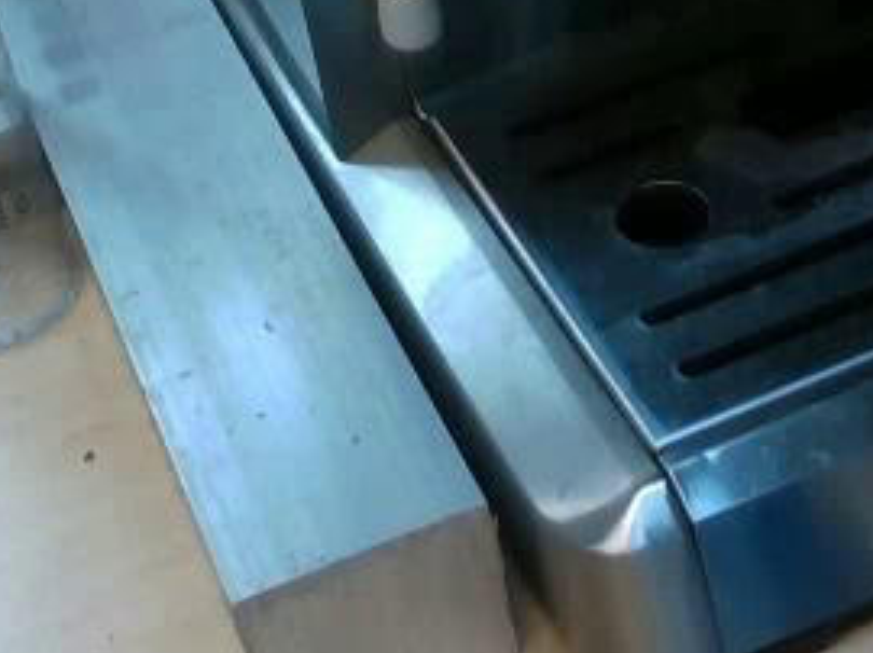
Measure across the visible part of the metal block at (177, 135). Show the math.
Physical size: about 5.0 cm
Opposite edges: (58, 183), (265, 100)
Apparent size = sqrt((265 - 58)^2 + (183 - 100)^2) = 223 px
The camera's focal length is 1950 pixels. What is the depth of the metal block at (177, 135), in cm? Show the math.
Distance = focal length * physical size / apparent size = 1950 * 5.0 / 223 = 43.7 cm
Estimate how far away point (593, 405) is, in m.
0.367
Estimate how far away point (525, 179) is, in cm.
41.0
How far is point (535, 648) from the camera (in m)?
0.399
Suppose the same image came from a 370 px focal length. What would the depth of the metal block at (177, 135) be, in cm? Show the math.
Distance = focal length * physical size / apparent size = 370 * 5.0 / 223 = 8.3 cm
